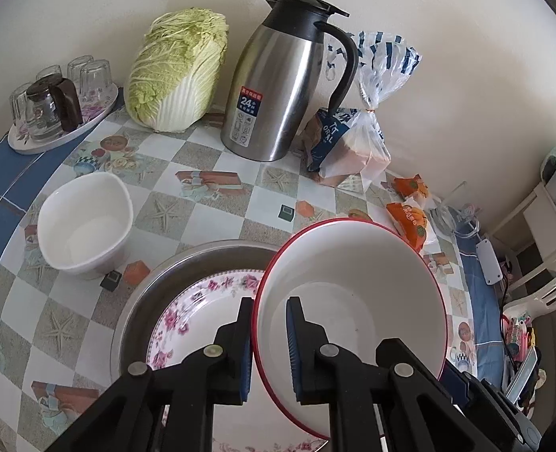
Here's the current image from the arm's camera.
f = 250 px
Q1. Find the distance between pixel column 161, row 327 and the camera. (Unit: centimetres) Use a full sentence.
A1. Measured from the camera, pixel column 161, row 327 is 16.0 centimetres away.

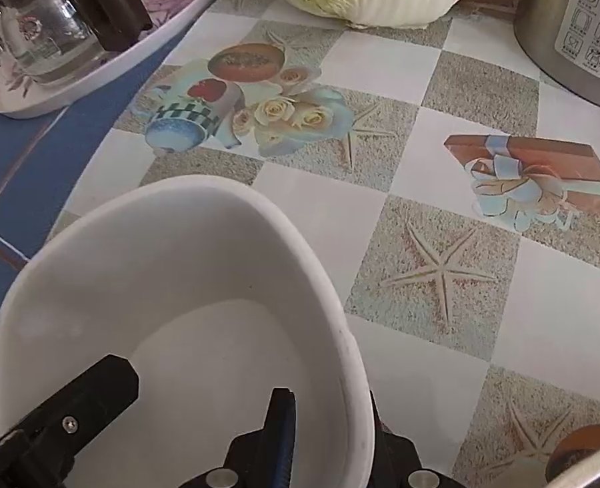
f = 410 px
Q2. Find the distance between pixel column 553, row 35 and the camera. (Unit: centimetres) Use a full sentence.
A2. Measured from the camera, pixel column 553, row 35 is 19.1 centimetres away.

